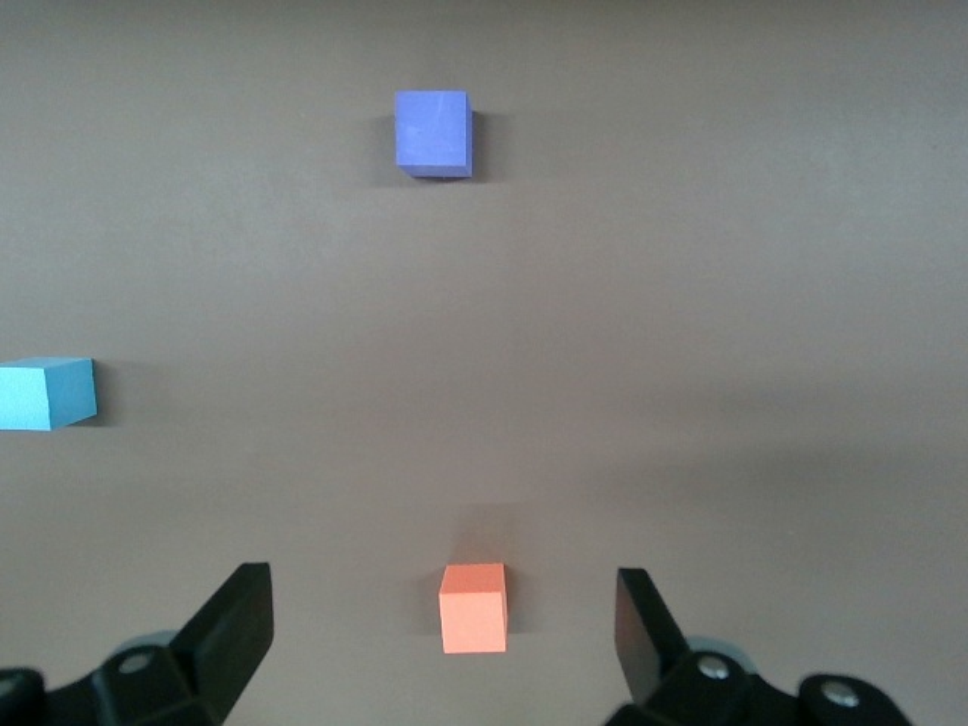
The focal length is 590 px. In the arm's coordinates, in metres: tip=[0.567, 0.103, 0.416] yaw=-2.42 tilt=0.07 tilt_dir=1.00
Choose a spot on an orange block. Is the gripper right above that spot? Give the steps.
Orange block: pixel (472, 589)
Where the gripper would land: (499, 369)
Offset right in the picture: about -0.028 m
Offset up in the picture: about -0.211 m
Picture right, in the arm's axes = (cos(yaw), sin(yaw)) = (cos(-2.42), sin(-2.42)) = (-0.751, -0.661)
Picture up, in the arm's axes = (-sin(yaw), cos(yaw)) = (0.661, -0.751)
Move = offset right * picture right + offset up * picture up = -0.028 * (-0.751, -0.661) + (-0.211) * (0.661, -0.751) = (-0.118, 0.177) m
Goal = tip + move = (0.567, 0.103) + (-0.118, 0.177) = (0.449, 0.280) m
Length of the move = sqrt((-0.118)^2 + 0.177^2) = 0.213 m
Lined up (within 0.02 m)? 0.213 >= 0.02, so no
